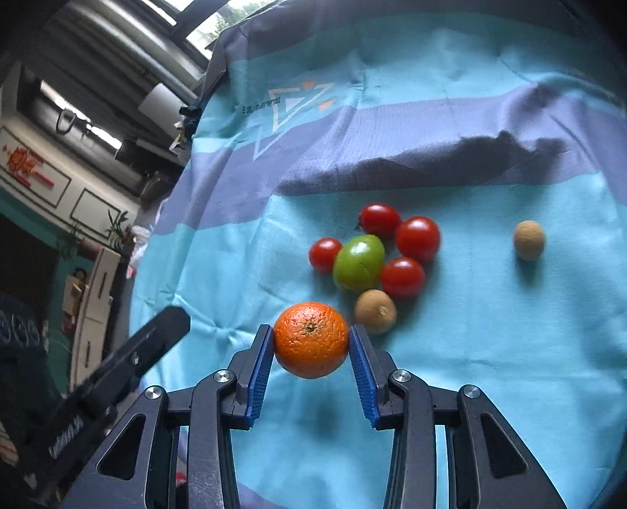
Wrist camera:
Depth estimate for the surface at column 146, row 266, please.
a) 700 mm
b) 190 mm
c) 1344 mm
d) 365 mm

d

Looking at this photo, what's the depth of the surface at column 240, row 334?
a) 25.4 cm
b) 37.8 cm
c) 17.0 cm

c

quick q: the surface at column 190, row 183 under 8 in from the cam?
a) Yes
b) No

b

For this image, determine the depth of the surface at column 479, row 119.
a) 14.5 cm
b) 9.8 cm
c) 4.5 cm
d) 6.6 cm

a

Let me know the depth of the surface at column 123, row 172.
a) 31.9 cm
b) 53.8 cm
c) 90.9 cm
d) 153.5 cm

d

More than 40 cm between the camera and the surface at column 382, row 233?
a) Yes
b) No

b

